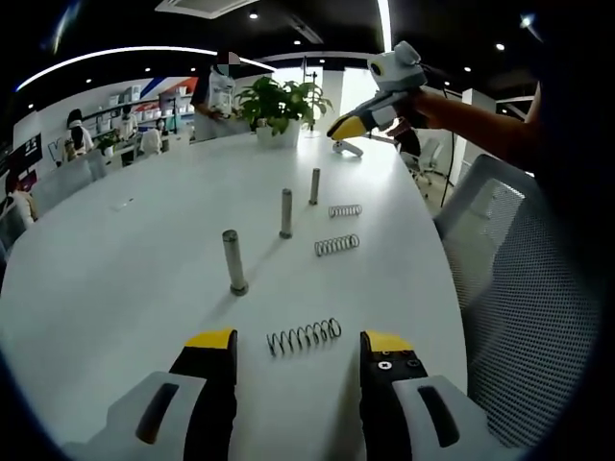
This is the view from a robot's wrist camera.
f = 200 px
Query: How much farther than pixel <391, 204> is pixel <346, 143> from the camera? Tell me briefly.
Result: Pixel <346, 143> sits 39.5 cm further back.
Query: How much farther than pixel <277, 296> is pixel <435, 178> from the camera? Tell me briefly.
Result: Pixel <435, 178> sits 344.1 cm further back.
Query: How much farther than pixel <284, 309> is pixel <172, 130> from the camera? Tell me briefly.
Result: Pixel <172, 130> sits 288.3 cm further back.
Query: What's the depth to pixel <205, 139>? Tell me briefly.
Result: Maybe 135.3 cm.
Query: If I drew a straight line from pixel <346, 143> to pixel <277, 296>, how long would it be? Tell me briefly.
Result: I get 75.6 cm.
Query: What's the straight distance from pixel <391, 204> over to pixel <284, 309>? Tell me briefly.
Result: 29.8 cm or so.
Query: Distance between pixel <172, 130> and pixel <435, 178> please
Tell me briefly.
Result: I'd say 561.2 cm.
